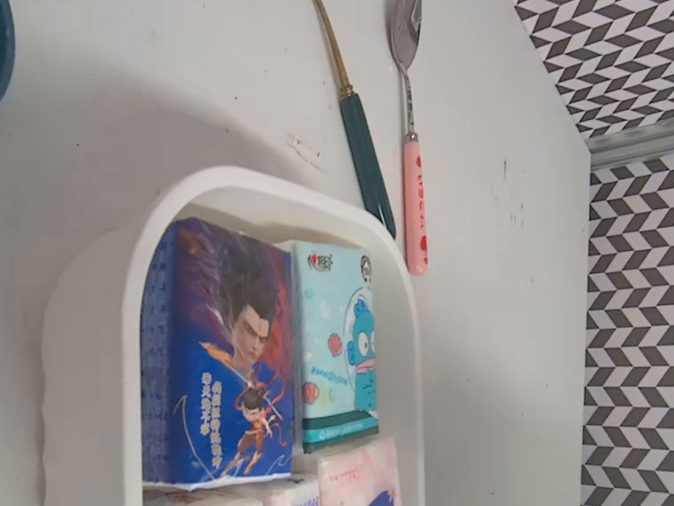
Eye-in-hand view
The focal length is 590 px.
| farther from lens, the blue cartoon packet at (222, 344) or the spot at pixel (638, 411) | the spot at pixel (638, 411) |
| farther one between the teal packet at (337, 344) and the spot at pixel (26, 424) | the teal packet at (337, 344) |
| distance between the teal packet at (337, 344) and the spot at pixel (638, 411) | 69.6 cm |
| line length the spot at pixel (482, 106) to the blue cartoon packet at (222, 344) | 42.5 cm |
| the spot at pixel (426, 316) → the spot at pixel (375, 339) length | 15.8 cm |
